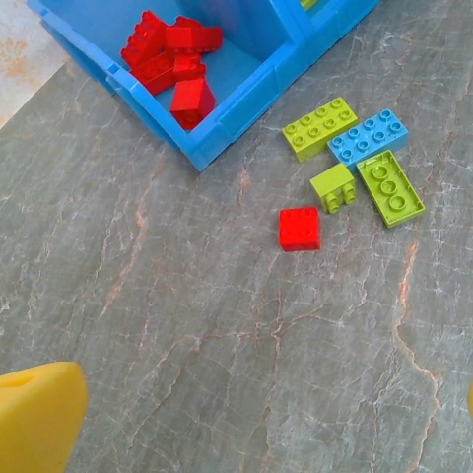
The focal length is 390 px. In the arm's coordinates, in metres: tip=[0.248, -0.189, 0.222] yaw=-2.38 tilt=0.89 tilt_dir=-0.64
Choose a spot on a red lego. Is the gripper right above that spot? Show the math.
Red lego: at (300, 228)
Spot straight below the gripper: (341, 399)
Offset right in the picture ≈ -0.022 m
Offset up in the picture ≈ 0.131 m
Picture right, in the arm's axes = (cos(yaw), sin(yaw)) = (cos(-2.38), sin(-2.38)) = (-0.724, -0.690)
Picture up, in the arm's axes = (-sin(yaw), cos(yaw)) = (0.690, -0.724)
Move = offset right * picture right + offset up * picture up = -0.022 * (-0.724, -0.690) + 0.131 * (0.690, -0.724) = (0.106, -0.080) m
New position = tip + move = (0.248, -0.189) + (0.106, -0.080) = (0.354, -0.269) m
Distance to move = sqrt(0.106^2 + (-0.080)^2) = 0.133 m
Lined up (within 0.02 m)? 0.133 >= 0.02, so no
